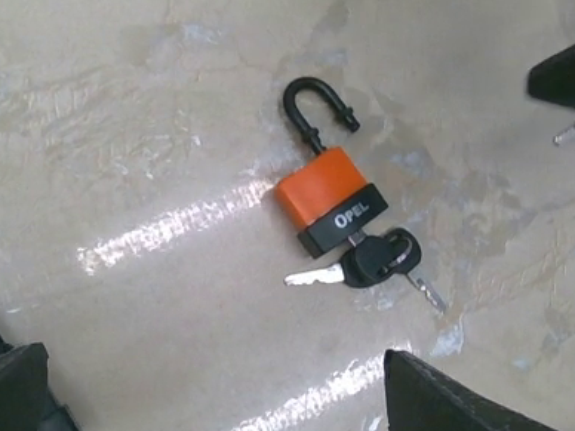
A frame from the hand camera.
**Could you estimate how far point <317, 411> is from the camera, in millimetres?**
287 millimeters

**Could you estimate how far point <61, 74> is from the camera, in millimetres?**
277 millimeters

**Could you estimate how far point <70, 314> is from the camera, in millimetres?**
257 millimeters

**Could you estimate how far point <514, 252> is from the camera, in millimetres?**
344 millimeters

**Could you estimate how far point <472, 30> is from the camera, in millimetres?**
362 millimeters

